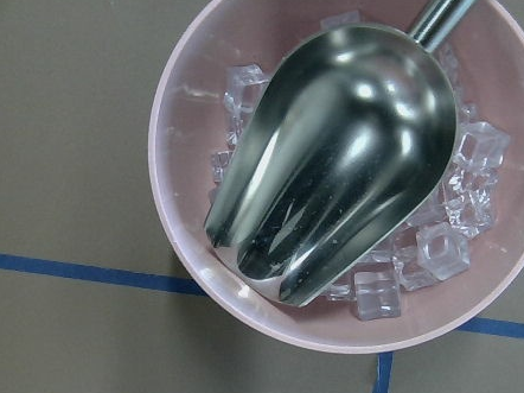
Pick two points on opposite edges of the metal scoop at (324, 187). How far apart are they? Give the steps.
True size ≈ 15.1 cm
Edges: (267, 297), (405, 34)
Apparent size = √((405 − 267)² + (297 − 34)²) = 297 px
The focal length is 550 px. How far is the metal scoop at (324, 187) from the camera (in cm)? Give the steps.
Depth = focal length × true size ÷ apparent size = 550 × 15.1 ÷ 297 = 28.0 cm
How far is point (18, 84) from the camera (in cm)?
37.0
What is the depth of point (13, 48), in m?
0.370
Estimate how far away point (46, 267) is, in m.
0.368
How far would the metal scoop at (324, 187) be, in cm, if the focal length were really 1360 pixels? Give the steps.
Depth = focal length × true size ÷ apparent size = 1360 × 15.1 ÷ 297 = 69.1 cm
